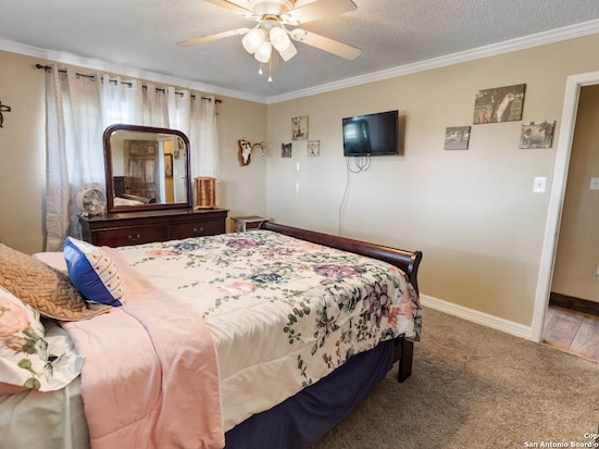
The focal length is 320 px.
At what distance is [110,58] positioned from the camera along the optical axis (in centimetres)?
288

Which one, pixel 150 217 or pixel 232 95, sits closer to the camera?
pixel 150 217

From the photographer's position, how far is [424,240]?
10.3 feet

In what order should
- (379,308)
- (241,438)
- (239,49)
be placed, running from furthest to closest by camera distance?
(239,49) → (379,308) → (241,438)

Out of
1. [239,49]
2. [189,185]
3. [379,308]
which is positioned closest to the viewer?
[379,308]

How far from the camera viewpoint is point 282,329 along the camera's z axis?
4.00 ft

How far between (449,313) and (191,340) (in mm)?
2702

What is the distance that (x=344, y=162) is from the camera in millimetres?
3643

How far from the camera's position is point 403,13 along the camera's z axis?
6.71 feet

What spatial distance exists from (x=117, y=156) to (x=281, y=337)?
113 inches

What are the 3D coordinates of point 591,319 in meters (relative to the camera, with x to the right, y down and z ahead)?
(2.71, 0.88, 3.00)

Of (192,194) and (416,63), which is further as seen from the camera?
(192,194)

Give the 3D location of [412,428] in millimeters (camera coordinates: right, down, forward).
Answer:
(571, 1034, 1615)

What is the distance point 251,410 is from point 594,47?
9.98 ft

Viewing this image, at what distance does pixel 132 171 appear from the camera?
130 inches

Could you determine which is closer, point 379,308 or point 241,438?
point 241,438

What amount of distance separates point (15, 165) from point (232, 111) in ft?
7.56

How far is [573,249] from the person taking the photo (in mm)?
3192

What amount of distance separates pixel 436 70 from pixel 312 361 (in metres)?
2.76

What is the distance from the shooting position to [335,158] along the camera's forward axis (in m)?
3.72

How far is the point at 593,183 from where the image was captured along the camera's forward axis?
305 centimetres

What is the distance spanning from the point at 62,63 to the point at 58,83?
8.1 inches

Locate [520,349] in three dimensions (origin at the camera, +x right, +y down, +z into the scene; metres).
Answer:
(1.65, 0.93, 2.40)
